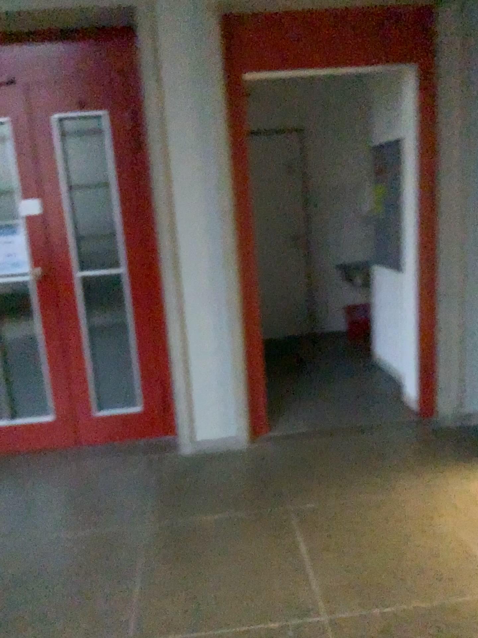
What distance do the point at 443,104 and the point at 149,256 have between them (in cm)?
184

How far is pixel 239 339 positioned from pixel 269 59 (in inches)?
59.5

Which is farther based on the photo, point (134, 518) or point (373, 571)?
point (134, 518)

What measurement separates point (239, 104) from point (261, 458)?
6.37ft

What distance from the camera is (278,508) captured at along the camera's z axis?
252 cm

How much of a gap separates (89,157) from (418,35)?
6.30ft

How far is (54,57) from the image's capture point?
290 centimetres

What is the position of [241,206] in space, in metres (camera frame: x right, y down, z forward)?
(0.02, -0.59, 3.00)

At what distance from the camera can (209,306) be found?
3021 millimetres

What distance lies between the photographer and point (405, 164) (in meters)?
3.56

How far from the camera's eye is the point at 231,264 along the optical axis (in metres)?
3.02

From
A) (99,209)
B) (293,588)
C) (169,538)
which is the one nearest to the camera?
(293,588)

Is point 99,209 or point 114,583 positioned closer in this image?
point 114,583

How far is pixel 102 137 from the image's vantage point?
3008mm

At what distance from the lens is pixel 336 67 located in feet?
9.47

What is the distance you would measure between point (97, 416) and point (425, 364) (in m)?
2.05

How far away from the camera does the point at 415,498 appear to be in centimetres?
250

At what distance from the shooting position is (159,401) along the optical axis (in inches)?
131

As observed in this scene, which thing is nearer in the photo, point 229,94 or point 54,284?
point 229,94

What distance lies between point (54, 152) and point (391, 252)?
7.92ft

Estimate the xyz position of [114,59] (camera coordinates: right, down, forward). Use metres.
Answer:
(-0.67, -1.37, 2.93)

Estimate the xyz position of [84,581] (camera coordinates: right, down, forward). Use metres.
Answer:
(-0.61, 1.06, 2.12)

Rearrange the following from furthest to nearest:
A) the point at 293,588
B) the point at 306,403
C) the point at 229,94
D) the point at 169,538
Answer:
the point at 306,403, the point at 229,94, the point at 169,538, the point at 293,588
